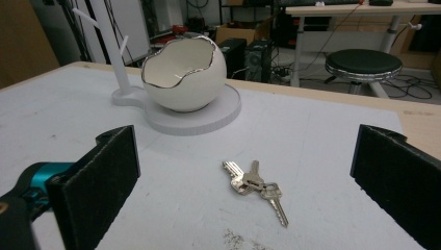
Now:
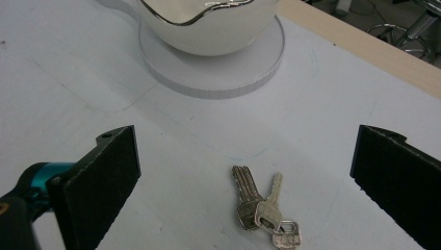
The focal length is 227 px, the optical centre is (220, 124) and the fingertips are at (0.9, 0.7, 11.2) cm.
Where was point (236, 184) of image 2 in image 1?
[226, 172]
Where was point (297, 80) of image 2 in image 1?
[255, 114]
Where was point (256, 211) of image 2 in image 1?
[243, 178]
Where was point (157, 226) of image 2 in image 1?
[176, 207]
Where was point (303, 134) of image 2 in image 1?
[266, 139]
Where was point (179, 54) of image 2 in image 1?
[172, 114]
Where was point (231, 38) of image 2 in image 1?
[201, 90]
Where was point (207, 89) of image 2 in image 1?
[195, 126]
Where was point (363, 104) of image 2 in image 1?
[302, 118]
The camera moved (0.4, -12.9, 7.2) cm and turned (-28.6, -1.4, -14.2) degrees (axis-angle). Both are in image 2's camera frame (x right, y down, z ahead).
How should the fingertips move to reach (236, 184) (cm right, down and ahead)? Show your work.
In image 1: (226, 172)
Lens distortion: small
With the camera's turn undone = (226, 172) rotated by (28.6, 1.4, 14.2) degrees = (234, 58)
Shift in y = 58 - 184 = -126 px
Pixels from centre = 58 - 124 = -66 px
Depth = (focal length * move down - pixels from centre * move ahead) / shift = (227 * (-12.9) - (-66) * 7.2) / (-126) = (-2928.3 - (-475.2)) / (-126) = -2453.1 / (-126) = 19.5 cm
Right of the camera = (x - centre x) * depth / focal length = (236 - 220) * 19.5 / 227 = 1.4 cm
Down from the camera = (y - centre y) * depth / focal length = (184 - 124) * 19.5 / 227 = 5.2 cm
From the fingertips = (right, down, depth) - fingertips = (1.4, 5.2, 19.5) - (0.9, 0.7, 11.2) = (0.5, 4.5, 8.3) cm
Would closing now pinch that exact spot? no
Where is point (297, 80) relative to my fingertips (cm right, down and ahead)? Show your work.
In image 1: (255, 114)
Lens distortion: small
With the camera's turn undone = (255, 114) rotated by (28.6, 1.4, 14.2) degrees = (284, 0)
Shift in y = 0 - 80 = -80 px
Pixels from centre = 0 - 124 = -124 px
Depth = (focal length * move down - pixels from centre * move ahead) / shift = (227 * (-12.9) - (-124) * 7.2) / (-80) = (-2928.3 - (-892.8)) / (-80) = -2035.5 / (-80) = 25.4 cm
Right of the camera: about 8.8 cm
Down from the camera: about -5.0 cm
From the fingertips = (right, down, depth) - fingertips = (8.8, -5.0, 25.4) - (0.9, 0.7, 11.2) = (7.9, -5.7, 14.2) cm
Would closing now pinch that exact spot? no
